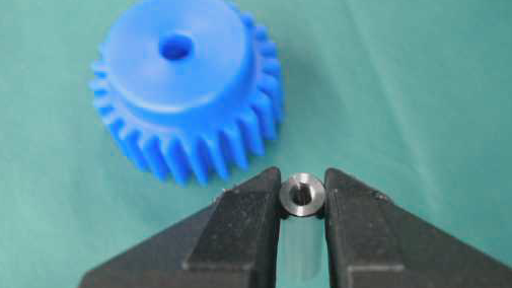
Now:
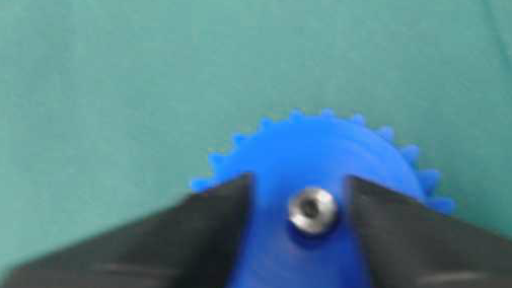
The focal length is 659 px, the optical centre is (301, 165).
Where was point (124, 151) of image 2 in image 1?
[58, 51]
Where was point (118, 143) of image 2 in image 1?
[53, 46]
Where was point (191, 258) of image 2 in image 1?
on the gripper
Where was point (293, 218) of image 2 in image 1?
moved
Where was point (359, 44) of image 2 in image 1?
out of view
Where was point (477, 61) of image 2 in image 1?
out of view
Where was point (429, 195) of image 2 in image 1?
on the gripper
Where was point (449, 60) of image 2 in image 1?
out of view
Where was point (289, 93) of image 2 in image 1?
hidden
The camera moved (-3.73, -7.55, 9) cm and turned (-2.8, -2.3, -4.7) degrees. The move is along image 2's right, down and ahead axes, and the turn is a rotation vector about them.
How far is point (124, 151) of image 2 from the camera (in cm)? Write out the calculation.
Match in image 1: (58, 51)
Lens distortion: small
Corrected for the turn = (58, 51) rotated by (2.8, 2.3, 4.7) degrees = (97, 1)
Shift in y = 1 − 151 = -150 px
Pixels from centre = 1 − 165 = -164 px
Depth = (focal length × move down − pixels from centre × move ahead) ÷ shift = (659 × (-7.55) − (-164) × 9) ÷ (-150) = (-4975.45 − (-1476)) ÷ (-150) = -3499.45 ÷ (-150) = 23.3 cm
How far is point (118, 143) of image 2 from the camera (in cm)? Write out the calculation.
Match in image 1: (53, 46)
Lens distortion: small
Corrected for the turn = (53, 46) rotated by (2.8, 2.3, 4.7) degrees = (92, -5)
Shift in y = -5 − 143 = -148 px
Pixels from centre = -5 − 165 = -170 px
Depth = (focal length × move down − pixels from centre × move ahead) ÷ shift = (659 × (-7.55) − (-170) × 9) ÷ (-148) = (-4975.45 − (-1530)) ÷ (-148) = -3445.45 ÷ (-148) = 23.3 cm
